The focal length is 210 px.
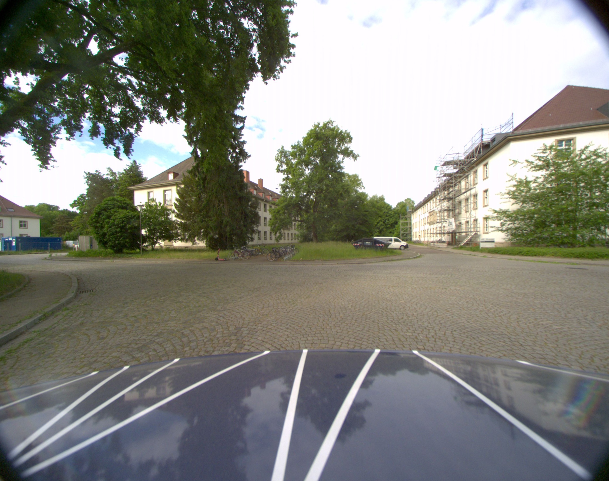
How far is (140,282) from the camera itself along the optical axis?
9382 mm

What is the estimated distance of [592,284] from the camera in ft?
23.7

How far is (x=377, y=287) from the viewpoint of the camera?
7.20 metres

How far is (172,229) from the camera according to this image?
2457cm

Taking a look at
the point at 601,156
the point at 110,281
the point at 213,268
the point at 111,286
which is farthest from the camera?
the point at 601,156

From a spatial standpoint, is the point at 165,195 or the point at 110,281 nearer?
the point at 110,281

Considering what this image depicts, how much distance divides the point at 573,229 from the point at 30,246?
254ft

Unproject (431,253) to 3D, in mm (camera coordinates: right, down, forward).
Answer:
(13640, 1171, 23231)

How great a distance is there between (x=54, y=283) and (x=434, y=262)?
66.0 feet

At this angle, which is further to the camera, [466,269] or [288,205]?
[288,205]

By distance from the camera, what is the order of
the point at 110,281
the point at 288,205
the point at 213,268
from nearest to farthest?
the point at 110,281 → the point at 213,268 → the point at 288,205

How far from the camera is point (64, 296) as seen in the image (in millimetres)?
6905

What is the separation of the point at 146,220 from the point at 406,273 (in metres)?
26.9

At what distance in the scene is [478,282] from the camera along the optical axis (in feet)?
25.5

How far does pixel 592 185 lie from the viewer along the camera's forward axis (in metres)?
14.9

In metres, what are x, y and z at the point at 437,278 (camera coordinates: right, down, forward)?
(5.17, 1.41, 8.37)

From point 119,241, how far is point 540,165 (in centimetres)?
4067

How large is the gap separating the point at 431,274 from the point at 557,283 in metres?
3.76

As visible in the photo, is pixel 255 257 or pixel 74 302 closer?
pixel 74 302

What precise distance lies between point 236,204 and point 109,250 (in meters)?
18.4

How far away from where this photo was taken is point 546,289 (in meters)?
6.59

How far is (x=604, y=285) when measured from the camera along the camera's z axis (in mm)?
7041

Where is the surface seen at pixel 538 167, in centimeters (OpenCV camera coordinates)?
(1931, -622, 1770)
